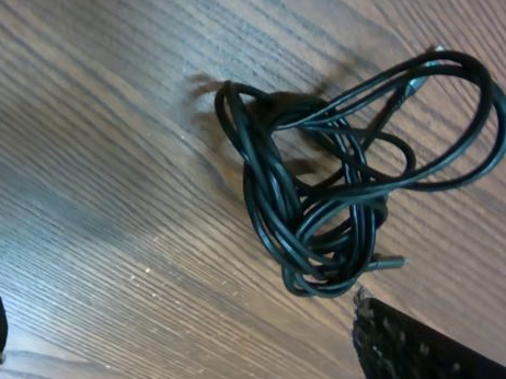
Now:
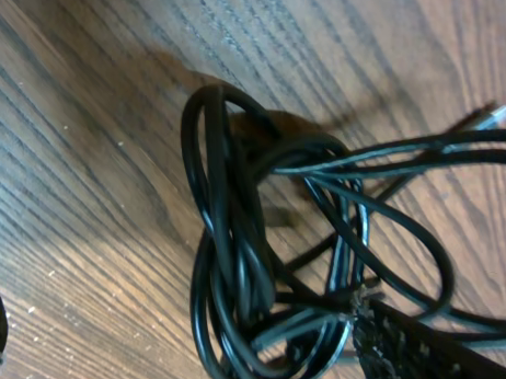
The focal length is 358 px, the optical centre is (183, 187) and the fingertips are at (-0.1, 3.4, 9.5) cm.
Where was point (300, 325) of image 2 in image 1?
[327, 213]
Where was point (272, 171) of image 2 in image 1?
[278, 126]
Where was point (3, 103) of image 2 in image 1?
[112, 128]
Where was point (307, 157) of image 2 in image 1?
[300, 114]
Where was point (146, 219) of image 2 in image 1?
[209, 186]
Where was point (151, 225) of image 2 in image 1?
[213, 190]
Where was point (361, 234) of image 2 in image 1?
[359, 156]
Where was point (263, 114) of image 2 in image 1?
[266, 97]
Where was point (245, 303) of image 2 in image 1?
[281, 205]
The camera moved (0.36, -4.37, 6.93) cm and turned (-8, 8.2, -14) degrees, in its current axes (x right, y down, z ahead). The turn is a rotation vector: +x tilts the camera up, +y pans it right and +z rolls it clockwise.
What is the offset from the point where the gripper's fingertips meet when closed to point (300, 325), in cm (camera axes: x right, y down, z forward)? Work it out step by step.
In image 1: (327, 213)
Lens distortion: small
With the camera's turn undone = (327, 213) rotated by (8, -8.2, 14) degrees = (266, 190)
Parallax in y = 190 - 325 = -135 px
Pixels from centre = 190 - 187 = 3 px
Depth = (focal length * move down - pixels from centre * move ahead) / parallax = (358 * (-4.37) - 3 * 6.93) / (-135) = (-1564.46 - 20.79) / (-135) = -1585.25 / (-135) = 11.7 cm
Right of the camera = (x - centre x) * depth / focal length = (300 - 183) * 11.7 / 358 = 3.8 cm
Down from the camera = (y - centre y) * depth / focal length = (325 - 187) * 11.7 / 358 = 4.5 cm
From the fingertips = (right, down, depth) - fingertips = (3.8, 4.5, 11.7) - (-0.1, 3.4, 9.5) = (3.9, 1.1, 2.2) cm
Is that point where the fingertips would close? no
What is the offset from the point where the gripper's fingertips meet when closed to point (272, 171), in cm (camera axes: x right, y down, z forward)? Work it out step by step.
In image 1: (278, 126)
Lens distortion: small
With the camera's turn undone = (278, 126) rotated by (8, -8.2, 14) degrees = (245, 95)
Parallax in y = 95 - 171 = -76 px
Pixels from centre = 95 - 187 = -92 px
Depth = (focal length * move down - pixels from centre * move ahead) / parallax = (358 * (-4.37) - (-92) * 6.93) / (-76) = (-1564.46 - (-637.56)) / (-76) = -926.9 / (-76) = 12.2 cm
Right of the camera = (x - centre x) * depth / focal length = (272 - 183) * 12.2 / 358 = 3.0 cm
Down from the camera = (y - centre y) * depth / focal length = (171 - 187) * 12.2 / 358 = -0.5 cm
From the fingertips = (right, down, depth) - fingertips = (3.0, -0.5, 12.2) - (-0.1, 3.4, 9.5) = (3.1, -3.9, 2.7) cm
Is that point where the fingertips would close? no
